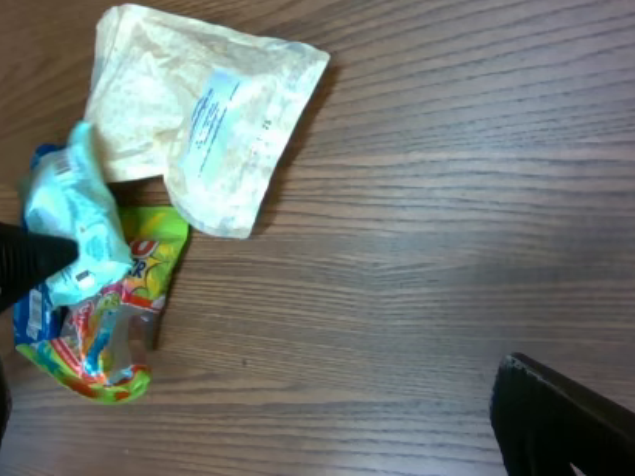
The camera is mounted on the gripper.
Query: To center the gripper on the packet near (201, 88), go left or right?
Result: Left
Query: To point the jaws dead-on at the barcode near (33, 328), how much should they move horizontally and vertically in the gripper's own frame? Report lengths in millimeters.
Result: Left 199 millimeters, down 231 millimeters
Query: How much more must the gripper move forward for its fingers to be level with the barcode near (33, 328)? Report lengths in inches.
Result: 11.6 inches
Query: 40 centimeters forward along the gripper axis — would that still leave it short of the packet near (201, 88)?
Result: No
